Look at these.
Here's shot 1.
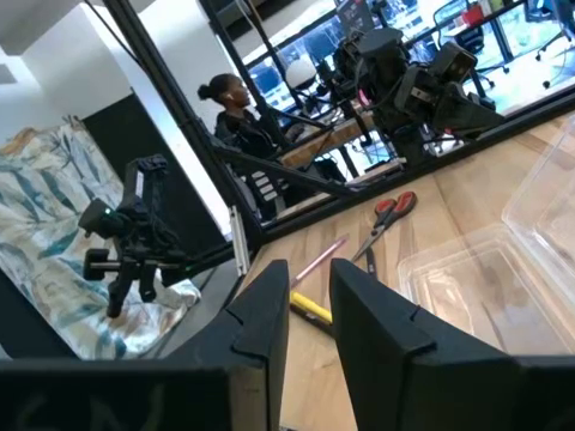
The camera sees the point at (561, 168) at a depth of 19.7 inches.
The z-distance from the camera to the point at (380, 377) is 2.9 inches.
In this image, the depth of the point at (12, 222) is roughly 96.3 inches.
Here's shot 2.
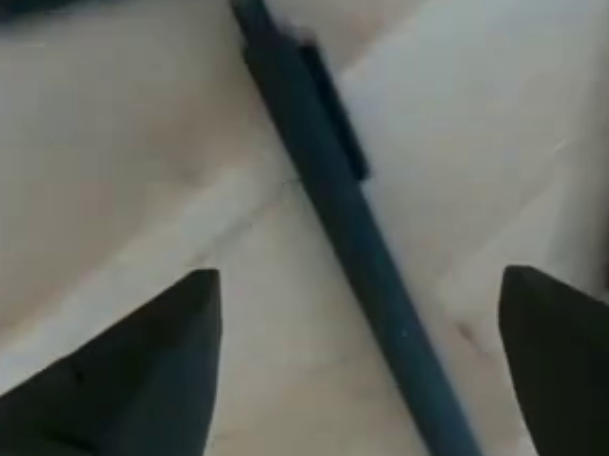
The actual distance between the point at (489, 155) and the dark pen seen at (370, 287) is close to 1.5 inches.
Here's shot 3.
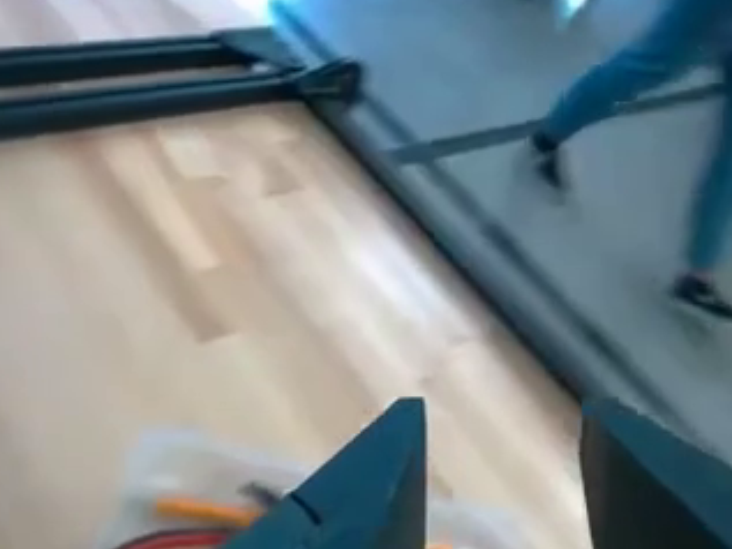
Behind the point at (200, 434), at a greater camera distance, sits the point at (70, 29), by 8.2 inches.
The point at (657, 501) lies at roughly 3.0 inches from the camera.
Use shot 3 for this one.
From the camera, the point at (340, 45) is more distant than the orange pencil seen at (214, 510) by 86.0 inches.
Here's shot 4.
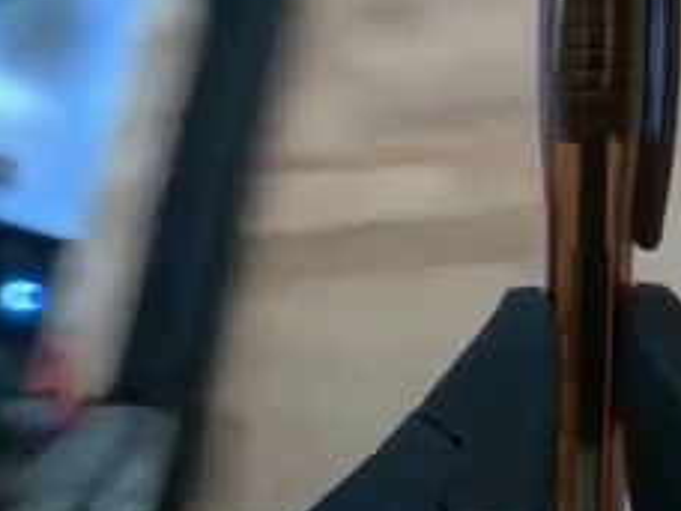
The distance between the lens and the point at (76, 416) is 21.4 inches.
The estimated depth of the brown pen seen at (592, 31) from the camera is 3.4 inches.
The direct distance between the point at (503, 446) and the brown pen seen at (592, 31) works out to 1.6 inches.
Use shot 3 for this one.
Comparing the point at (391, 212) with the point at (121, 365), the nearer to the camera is the point at (121, 365).
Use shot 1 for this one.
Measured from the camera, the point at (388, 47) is 21.5 inches away.
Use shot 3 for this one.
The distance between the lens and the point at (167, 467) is 16.3 inches.
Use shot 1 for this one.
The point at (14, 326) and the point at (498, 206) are 98.5 inches apart.
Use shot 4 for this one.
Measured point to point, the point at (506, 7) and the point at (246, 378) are 8.8 inches apart.
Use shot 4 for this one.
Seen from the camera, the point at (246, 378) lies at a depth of 20.1 inches.
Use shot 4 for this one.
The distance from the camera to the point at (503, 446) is 2.7 inches.
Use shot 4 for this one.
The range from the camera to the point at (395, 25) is 19.3 inches.
